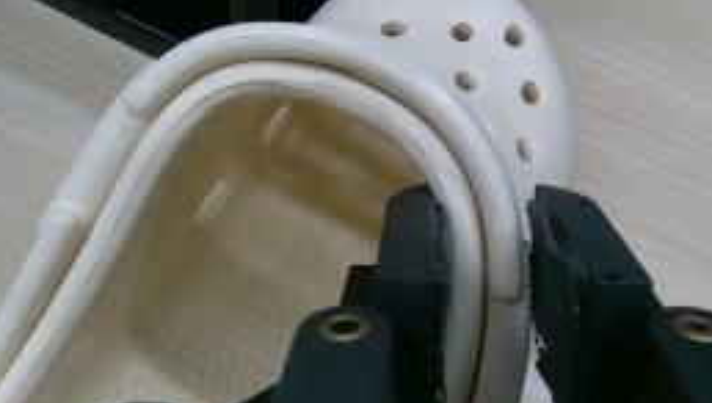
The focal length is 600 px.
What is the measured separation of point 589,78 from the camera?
0.883 feet

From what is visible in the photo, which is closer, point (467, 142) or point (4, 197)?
point (467, 142)

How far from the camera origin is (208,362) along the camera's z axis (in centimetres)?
17.3

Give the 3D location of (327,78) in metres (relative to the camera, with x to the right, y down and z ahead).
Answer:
(-0.005, -0.021, 0.104)

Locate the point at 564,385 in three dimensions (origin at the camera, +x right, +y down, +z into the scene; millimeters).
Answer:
(29, 25, 79)

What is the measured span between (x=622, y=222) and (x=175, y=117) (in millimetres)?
176

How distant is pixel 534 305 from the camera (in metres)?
0.092

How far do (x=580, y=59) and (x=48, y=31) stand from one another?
226 millimetres

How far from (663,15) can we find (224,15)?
231 mm

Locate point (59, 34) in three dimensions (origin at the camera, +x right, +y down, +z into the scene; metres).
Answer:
(-0.112, -0.064, 0.244)

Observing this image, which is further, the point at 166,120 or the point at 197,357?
the point at 197,357

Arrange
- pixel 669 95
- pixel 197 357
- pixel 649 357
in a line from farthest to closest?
1. pixel 669 95
2. pixel 197 357
3. pixel 649 357

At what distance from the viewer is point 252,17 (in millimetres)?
211

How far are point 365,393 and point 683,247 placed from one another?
0.201 m

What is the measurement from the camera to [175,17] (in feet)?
0.778

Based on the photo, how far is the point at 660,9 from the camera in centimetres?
31.1

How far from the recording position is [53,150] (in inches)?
8.37

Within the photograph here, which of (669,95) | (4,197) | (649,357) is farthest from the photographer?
(669,95)

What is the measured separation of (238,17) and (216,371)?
0.382ft

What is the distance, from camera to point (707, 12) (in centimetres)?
31.6

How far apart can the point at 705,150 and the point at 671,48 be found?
0.071 metres

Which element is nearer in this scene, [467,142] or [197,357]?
[467,142]

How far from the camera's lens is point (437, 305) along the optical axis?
7.7 cm
